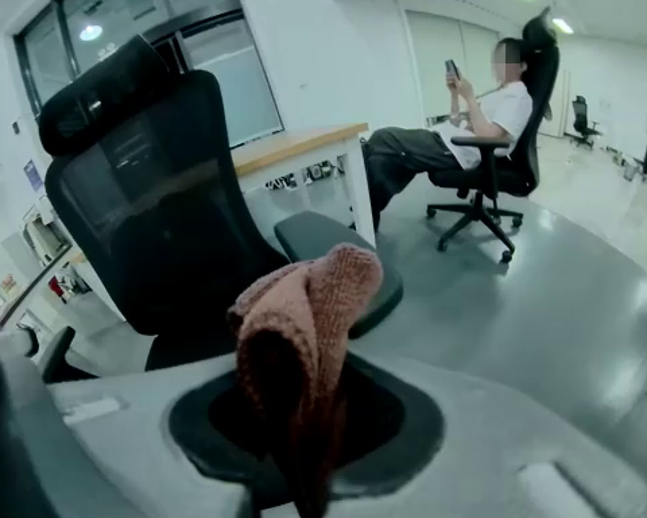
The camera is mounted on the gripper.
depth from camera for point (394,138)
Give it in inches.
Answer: It's 34.3 inches away.
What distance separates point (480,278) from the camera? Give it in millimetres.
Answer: Close to 877 millimetres.
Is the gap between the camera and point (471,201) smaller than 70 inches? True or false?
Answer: true
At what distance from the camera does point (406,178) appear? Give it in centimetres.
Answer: It's about 101.1 centimetres away.
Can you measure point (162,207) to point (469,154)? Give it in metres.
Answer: Roughly 1.068 metres.
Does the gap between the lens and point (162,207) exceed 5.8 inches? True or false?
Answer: true
